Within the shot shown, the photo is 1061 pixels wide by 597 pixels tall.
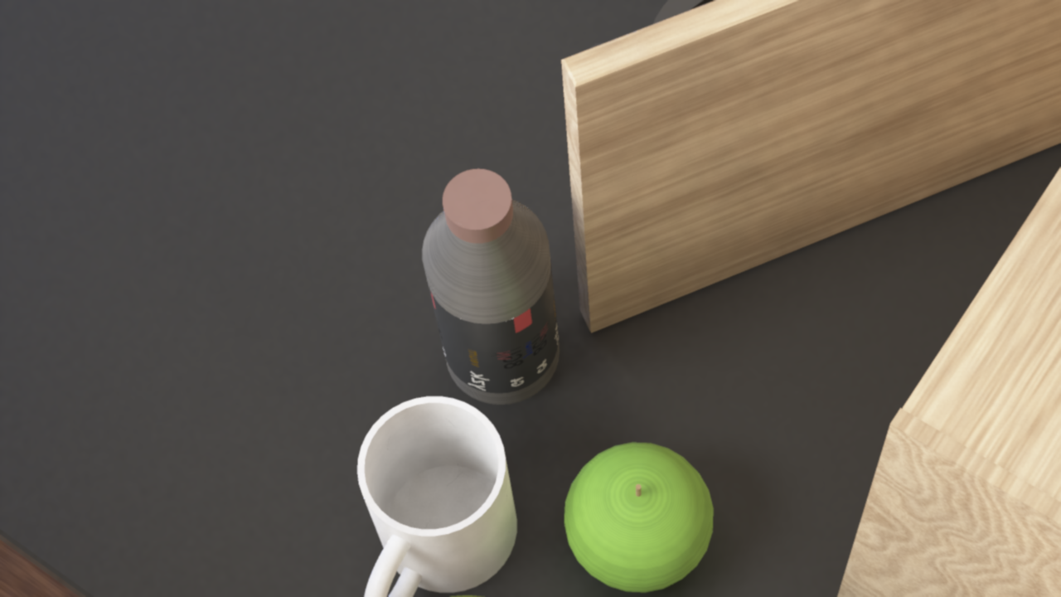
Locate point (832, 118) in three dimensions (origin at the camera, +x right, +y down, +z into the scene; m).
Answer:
(0.139, -0.082, 0.894)

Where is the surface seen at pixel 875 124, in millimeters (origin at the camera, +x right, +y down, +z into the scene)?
(163, -82, 917)

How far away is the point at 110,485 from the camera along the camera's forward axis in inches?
38.41

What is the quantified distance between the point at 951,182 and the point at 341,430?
13.41 inches

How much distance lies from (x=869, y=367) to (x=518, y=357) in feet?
0.599

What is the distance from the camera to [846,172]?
95.0 centimetres

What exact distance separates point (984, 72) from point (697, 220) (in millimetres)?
151

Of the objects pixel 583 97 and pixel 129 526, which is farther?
pixel 129 526

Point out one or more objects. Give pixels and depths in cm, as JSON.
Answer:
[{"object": "bottle", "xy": [491, 290], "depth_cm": 87.2}]

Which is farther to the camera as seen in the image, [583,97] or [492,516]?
[492,516]

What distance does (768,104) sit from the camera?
856 mm

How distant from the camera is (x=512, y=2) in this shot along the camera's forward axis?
1085 mm

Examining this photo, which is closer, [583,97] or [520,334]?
[583,97]

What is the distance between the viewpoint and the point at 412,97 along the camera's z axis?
106.2 centimetres

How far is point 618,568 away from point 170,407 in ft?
0.833

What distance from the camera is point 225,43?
1.084 metres

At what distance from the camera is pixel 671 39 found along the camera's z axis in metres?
0.783

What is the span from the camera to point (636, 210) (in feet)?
2.932
